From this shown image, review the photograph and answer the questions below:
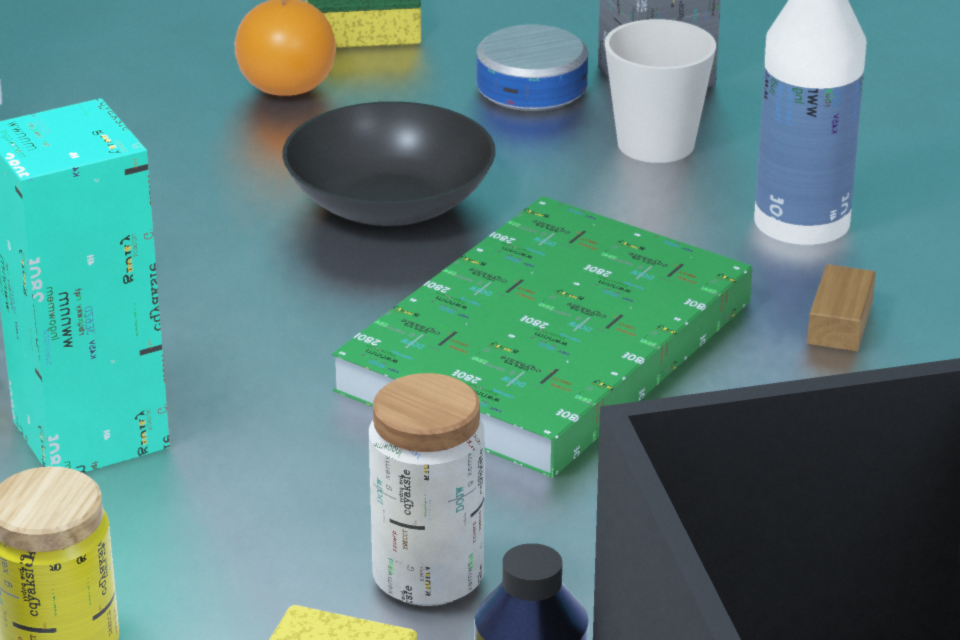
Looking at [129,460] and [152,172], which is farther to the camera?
[152,172]

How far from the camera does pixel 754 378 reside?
164.3 centimetres

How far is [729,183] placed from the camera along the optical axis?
185.6cm

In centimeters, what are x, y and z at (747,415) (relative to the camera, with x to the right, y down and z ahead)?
(12.8, 4.6, 123.5)

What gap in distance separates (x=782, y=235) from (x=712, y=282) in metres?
0.12

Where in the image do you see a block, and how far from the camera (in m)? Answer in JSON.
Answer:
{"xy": [841, 307], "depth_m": 1.668}

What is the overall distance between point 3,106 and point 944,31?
0.74 m

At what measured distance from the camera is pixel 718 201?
1834 mm

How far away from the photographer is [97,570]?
1.37 metres

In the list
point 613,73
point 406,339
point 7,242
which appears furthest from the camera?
point 613,73

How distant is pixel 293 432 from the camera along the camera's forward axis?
1591 millimetres

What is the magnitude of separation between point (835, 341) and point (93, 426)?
18.92 inches

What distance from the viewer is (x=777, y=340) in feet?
5.51

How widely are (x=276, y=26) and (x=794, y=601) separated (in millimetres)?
783

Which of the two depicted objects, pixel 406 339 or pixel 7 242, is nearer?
pixel 7 242

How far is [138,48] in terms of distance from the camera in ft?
6.69

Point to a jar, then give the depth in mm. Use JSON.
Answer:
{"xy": [427, 489], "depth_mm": 1397}

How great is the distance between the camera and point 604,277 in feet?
5.55

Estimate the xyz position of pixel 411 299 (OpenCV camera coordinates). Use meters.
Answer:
(-0.044, -0.013, 1.669)
